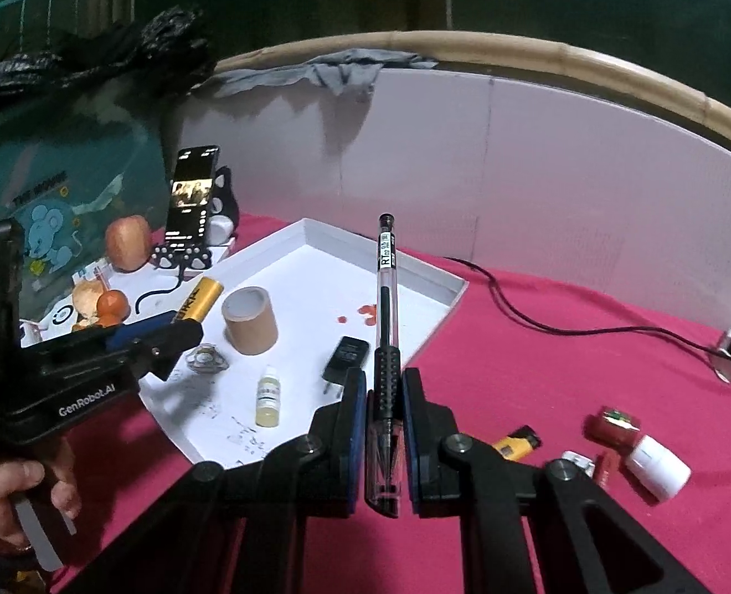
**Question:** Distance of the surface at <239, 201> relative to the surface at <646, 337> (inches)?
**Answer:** 26.1 in.

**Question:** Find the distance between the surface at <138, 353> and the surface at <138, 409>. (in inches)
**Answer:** 6.7 in.

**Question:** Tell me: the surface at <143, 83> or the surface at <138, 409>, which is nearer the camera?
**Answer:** The surface at <138, 409>.

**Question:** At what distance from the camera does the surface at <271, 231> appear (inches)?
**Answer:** 20.4 in.

